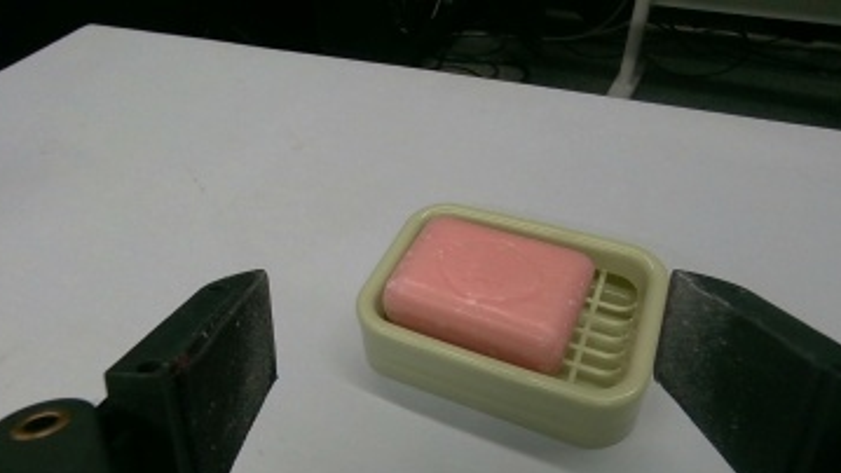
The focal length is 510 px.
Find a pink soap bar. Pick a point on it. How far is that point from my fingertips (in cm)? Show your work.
Where the fingertips would meet: pixel (463, 310), depth: about 11.2 cm
Pink soap bar: pixel (488, 286), depth: about 20.3 cm
Forward = object depth - fingertip depth = 20.3 - 11.2 = 9.1 cm
Right of the fingertips: about 1.7 cm
Down from the fingertips: about -0.4 cm
Straight-line distance = sqrt(forward^2 + right^2 + down^2) = sqrt(9.1^2 + 1.7^2 + (-0.4)^2) = 9.3 cm
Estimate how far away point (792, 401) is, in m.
0.070
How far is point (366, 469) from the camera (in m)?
0.206
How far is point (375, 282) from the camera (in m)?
0.227
